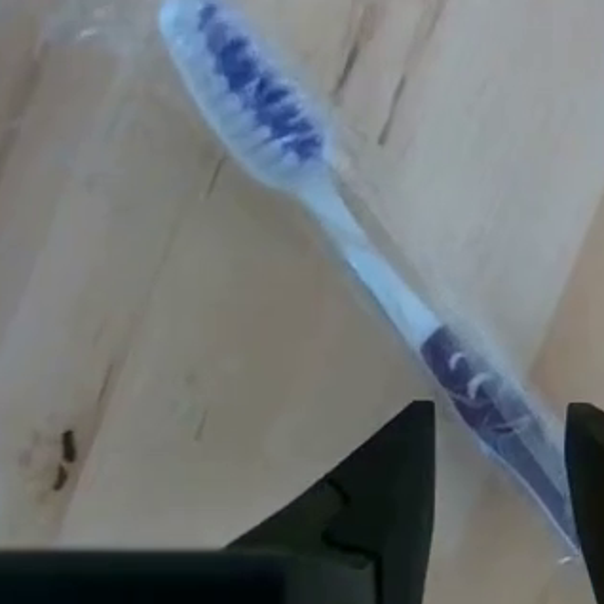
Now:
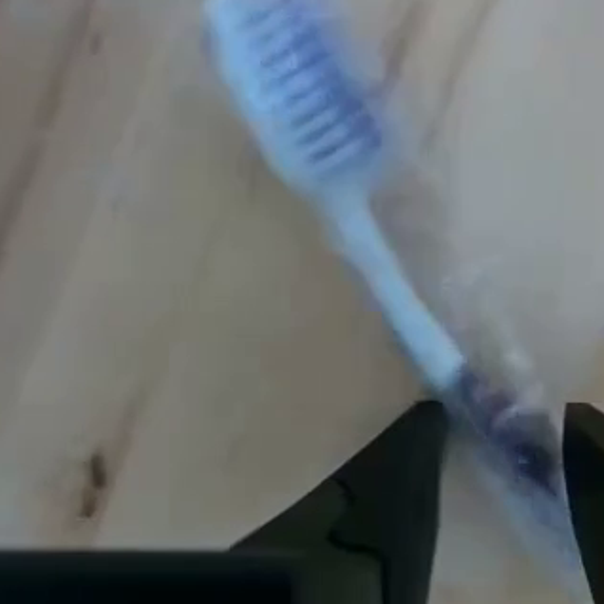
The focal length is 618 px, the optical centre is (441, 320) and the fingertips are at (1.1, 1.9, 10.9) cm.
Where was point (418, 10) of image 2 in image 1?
[373, 14]
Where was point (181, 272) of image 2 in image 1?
[150, 260]
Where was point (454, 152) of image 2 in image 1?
[412, 151]
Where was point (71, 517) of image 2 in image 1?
[44, 491]
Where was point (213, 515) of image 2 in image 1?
[191, 492]
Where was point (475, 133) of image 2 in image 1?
[426, 132]
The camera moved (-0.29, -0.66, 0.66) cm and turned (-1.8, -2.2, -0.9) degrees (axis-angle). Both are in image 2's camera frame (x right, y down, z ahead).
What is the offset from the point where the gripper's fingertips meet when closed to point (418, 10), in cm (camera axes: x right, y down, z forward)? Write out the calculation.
Same point in image 1: (373, 14)
Lens distortion: small
With the camera's turn undone = (373, 14) rotated by (1.8, 2.2, 0.9) degrees = (401, -10)
Disparity in y = -10 - 10 = -20 px
Pixels from centre = -10 - 320 = -330 px
Depth = (focal length * move down - pixels from centre * move ahead) / disparity = (618 * (-0.66) - (-330) * 0.66) / (-20) = (-407.88 - (-217.8)) / (-20) = -190.08 / (-20) = 9.5 cm
Right of the camera = (x - centre x) * depth / focal length = (418 - 441) * 9.5 / 618 = -0.4 cm
Down from the camera = (y - centre y) * depth / focal length = (10 - 320) * 9.5 / 618 = -4.8 cm
Offset = (right, down, depth) - fingertips = (-0.4, -4.8, 9.5) - (1.1, 1.9, 10.9) = (-1.5, -6.7, -1.4) cm
Would closing now pinch that exact spot? no
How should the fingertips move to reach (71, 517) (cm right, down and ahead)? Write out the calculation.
Same point in image 1: (44, 491)
Lens distortion: small
With the camera's turn undone = (44, 491) rotated by (1.8, 2.2, 0.9) degrees = (77, 461)
Disparity in y = 461 - 517 = -56 px
Pixels from centre = 461 - 320 = 141 px
Depth = (focal length * move down - pixels from centre * move ahead) / disparity = (618 * (-0.66) - 141 * 0.66) / (-56) = (-407.88 - 93.06) / (-56) = -500.94 / (-56) = 8.9 cm
Right of the camera = (x - centre x) * depth / focal length = (71 - 441) * 8.9 / 618 = -5.3 cm
Down from the camera = (y - centre y) * depth / focal length = (517 - 320) * 8.9 / 618 = 2.8 cm
Offset = (right, down, depth) - fingertips = (-5.3, 2.8, 8.9) - (1.1, 1.9, 10.9) = (-6.4, 0.9, -2.0) cm
Would closing now pinch that exact spot? no
